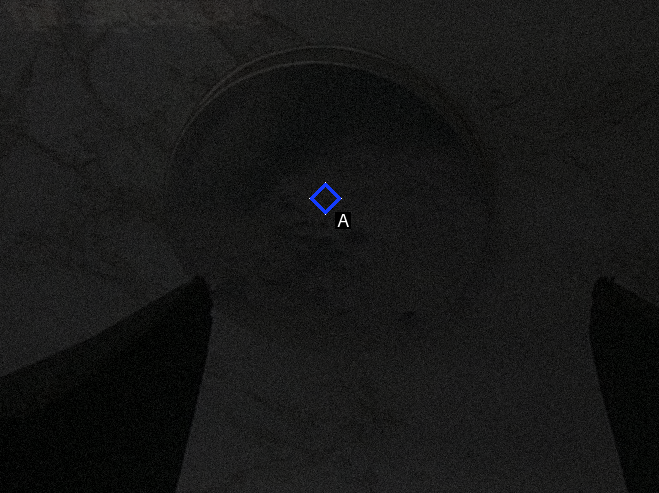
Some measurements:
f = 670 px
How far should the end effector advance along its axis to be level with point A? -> 0.035 m
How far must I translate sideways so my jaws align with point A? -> left 0.019 m
